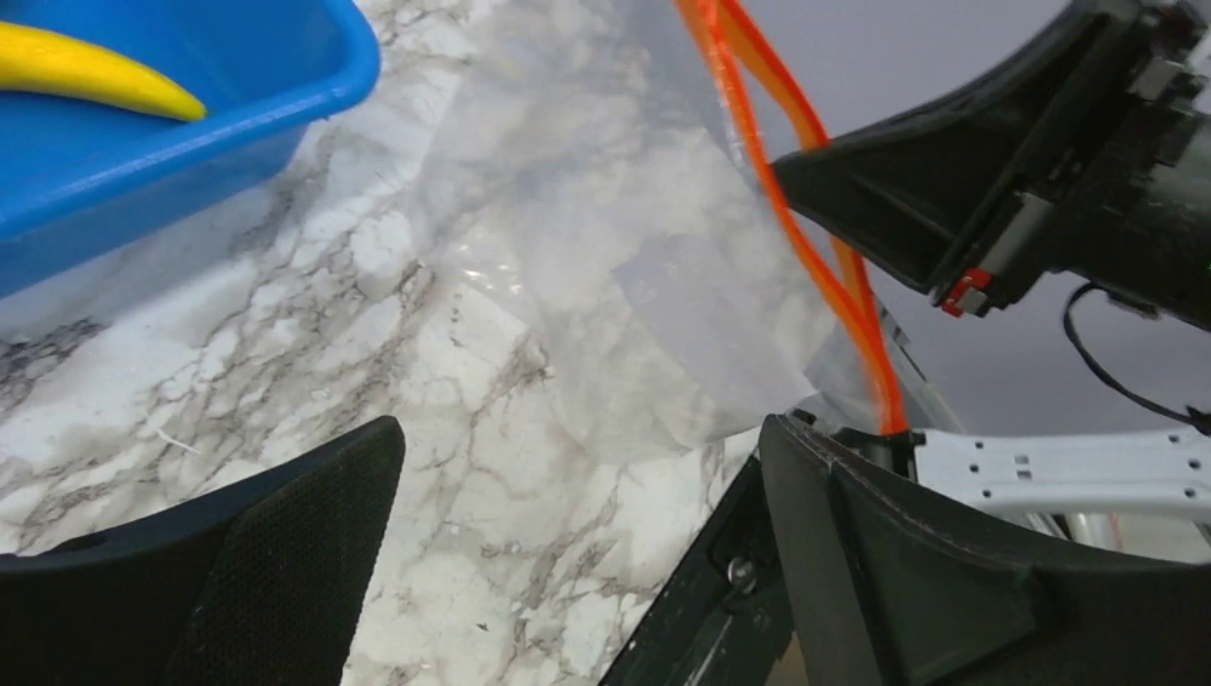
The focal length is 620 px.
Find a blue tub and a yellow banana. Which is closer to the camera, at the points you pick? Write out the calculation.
Blue tub: pixel (112, 170), depth ≈ 25.5 cm
Yellow banana: pixel (56, 65), depth ≈ 33.7 cm
Compare the depths: 25.5 < 33.7
Answer: blue tub
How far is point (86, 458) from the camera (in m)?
0.32
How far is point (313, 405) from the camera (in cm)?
38.8
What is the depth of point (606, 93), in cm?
61.2
